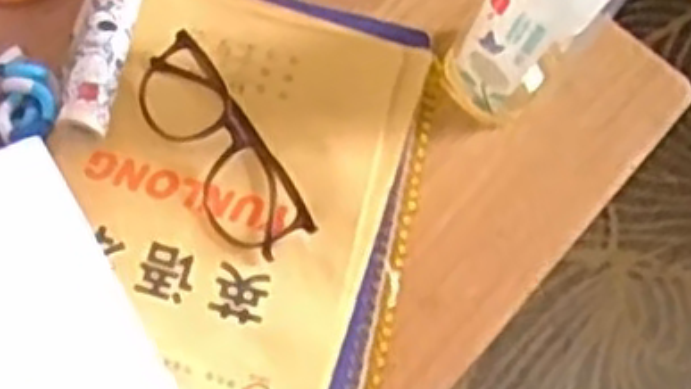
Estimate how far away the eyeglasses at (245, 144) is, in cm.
67.0
